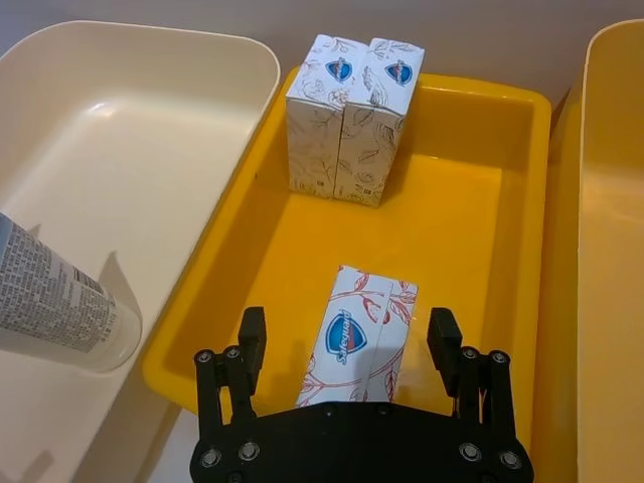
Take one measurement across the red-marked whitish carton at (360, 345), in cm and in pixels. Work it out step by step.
Physical span ≈ 3.4 cm
Edges: (318, 334), (401, 357)
Span in the image = √((401 - 318)² + (357 - 334)²) = 86 px
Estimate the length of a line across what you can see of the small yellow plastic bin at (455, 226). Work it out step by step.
Physical span ≈ 18.0 cm
Edges: (205, 232), (539, 266)
Span in the image = √((539 - 205)² + (266 - 232)²) = 336 px
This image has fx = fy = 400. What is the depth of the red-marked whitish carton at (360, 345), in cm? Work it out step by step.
Depth = focal length × physical span / span in the image = 400 × 3.4 / 86 = 15.8 cm
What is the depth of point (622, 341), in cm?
24.5
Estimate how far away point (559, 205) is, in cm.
19.3
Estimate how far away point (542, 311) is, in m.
0.186
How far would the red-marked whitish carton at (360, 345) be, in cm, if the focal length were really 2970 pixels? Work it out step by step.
Depth = focal length × physical span / span in the image = 2970 × 3.4 / 86 = 117.4 cm
